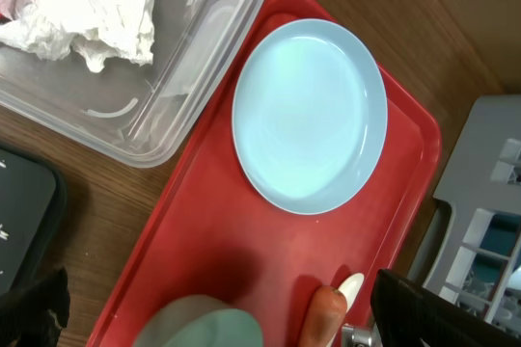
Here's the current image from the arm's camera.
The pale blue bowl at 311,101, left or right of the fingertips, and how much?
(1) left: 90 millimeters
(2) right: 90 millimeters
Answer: 2
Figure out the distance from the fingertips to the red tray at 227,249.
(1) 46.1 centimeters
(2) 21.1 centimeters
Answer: 2
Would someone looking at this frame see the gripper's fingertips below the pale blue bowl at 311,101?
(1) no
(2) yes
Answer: 2
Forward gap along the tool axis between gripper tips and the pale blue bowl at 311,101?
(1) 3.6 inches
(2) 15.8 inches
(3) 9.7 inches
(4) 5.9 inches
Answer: 3
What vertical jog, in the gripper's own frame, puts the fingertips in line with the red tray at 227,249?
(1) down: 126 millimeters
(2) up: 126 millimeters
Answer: 1
